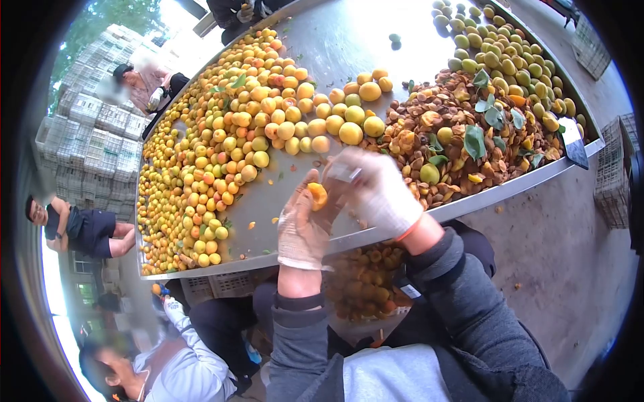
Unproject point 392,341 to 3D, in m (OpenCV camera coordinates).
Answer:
(0.140, 0.317, 0.378)

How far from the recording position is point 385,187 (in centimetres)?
21.9

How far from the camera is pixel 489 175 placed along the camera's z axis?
28.4cm

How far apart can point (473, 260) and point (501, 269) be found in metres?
0.67

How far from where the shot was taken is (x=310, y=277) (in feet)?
0.90

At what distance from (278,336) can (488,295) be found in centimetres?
30.3

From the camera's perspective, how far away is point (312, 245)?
0.27 metres

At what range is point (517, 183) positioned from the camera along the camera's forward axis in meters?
0.30

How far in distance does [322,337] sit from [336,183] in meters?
0.24

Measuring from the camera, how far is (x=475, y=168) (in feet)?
0.98

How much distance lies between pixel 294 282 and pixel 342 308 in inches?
17.00

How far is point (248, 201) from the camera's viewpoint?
0.55 metres

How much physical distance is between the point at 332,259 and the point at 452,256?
0.52m

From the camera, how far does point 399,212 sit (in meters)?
0.22

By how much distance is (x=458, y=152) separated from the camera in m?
0.32

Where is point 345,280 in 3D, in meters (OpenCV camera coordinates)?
(0.044, 0.250, 0.632)

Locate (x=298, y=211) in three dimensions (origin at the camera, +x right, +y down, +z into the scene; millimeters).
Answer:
(-43, 11, 272)
